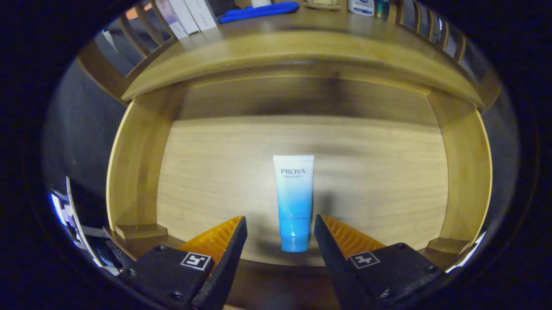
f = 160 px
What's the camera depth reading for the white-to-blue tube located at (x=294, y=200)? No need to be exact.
0.17 m
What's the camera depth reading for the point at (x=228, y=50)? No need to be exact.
0.12 m
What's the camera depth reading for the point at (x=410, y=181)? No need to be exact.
0.16 m
